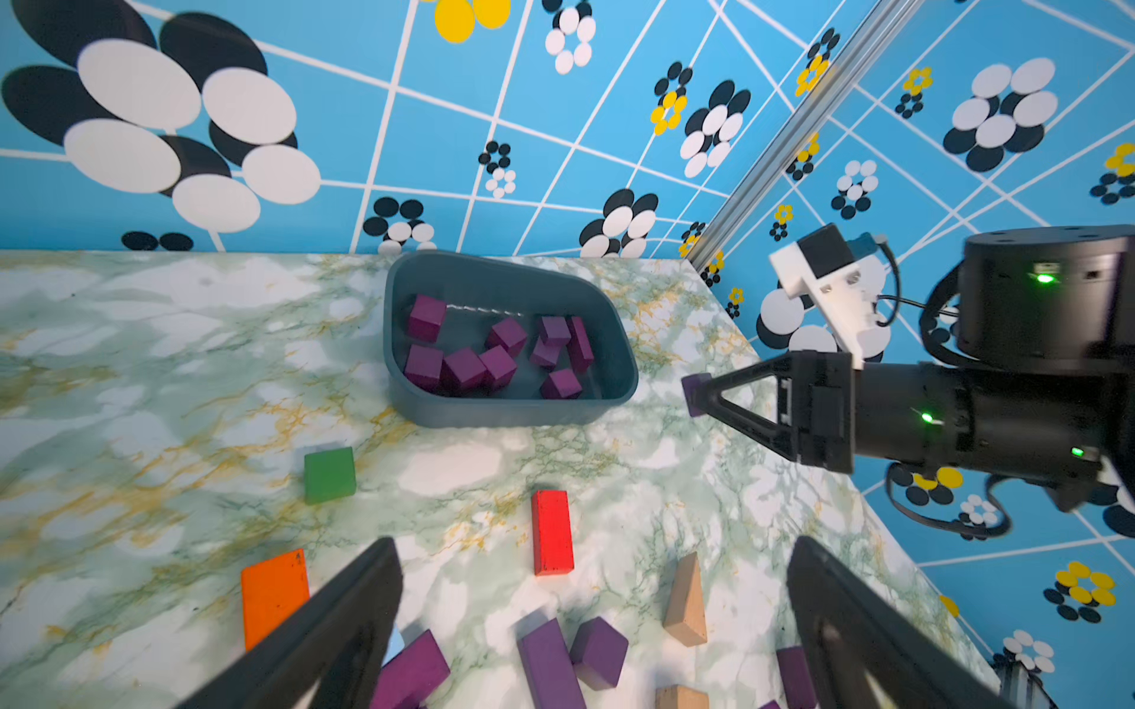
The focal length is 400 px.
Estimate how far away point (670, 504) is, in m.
0.425
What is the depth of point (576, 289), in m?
0.478
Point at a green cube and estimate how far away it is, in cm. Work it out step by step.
Location: (329, 474)
Endpoints: (326, 451), (332, 499)
Apparent size = √((332 - 326)² + (499 - 451)²) = 48 px
Real size ≈ 3.3 cm
Depth = focal length · real size / apparent size = 400 · 3.3 / 48 = 27.5 cm
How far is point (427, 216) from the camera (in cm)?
45.6
